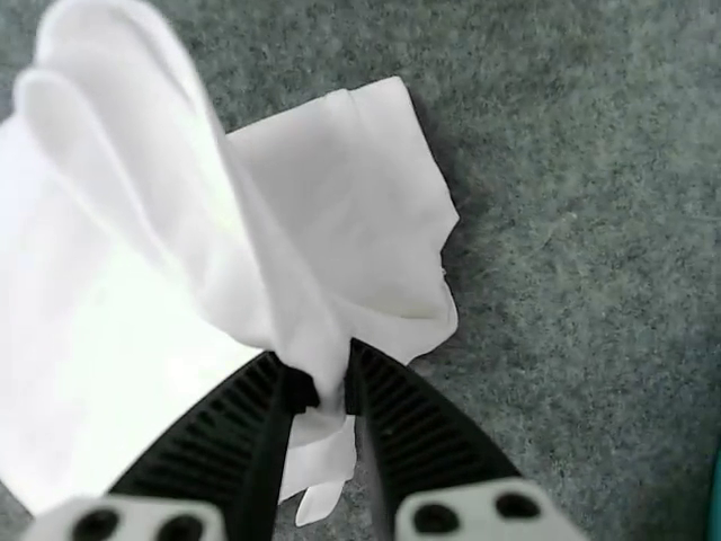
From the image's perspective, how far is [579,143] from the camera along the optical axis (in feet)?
0.615

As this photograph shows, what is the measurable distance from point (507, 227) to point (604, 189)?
0.038m

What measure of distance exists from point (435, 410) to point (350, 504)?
0.422 feet

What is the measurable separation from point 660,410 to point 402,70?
0.549 ft

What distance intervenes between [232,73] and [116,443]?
0.140m

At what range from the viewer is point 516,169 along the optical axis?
0.616 feet

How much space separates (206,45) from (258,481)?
0.483 ft

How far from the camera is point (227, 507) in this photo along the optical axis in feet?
0.253

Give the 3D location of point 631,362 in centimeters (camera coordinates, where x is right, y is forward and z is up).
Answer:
(11.1, 20.2, -3.9)

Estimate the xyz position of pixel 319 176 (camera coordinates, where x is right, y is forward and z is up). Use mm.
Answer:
(-10, 178, 30)

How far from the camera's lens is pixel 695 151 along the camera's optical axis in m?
0.191

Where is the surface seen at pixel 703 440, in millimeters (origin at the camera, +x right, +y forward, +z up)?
(146, 209, -72)

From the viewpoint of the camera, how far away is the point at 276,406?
102 millimetres

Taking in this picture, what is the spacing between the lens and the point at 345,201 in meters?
0.181

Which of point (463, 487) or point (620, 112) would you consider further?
point (620, 112)

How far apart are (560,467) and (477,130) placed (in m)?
0.138

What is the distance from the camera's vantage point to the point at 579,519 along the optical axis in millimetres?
212

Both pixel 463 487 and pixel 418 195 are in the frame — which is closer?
pixel 463 487

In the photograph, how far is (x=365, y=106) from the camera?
0.592ft

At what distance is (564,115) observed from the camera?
18.6cm

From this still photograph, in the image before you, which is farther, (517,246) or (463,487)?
(517,246)
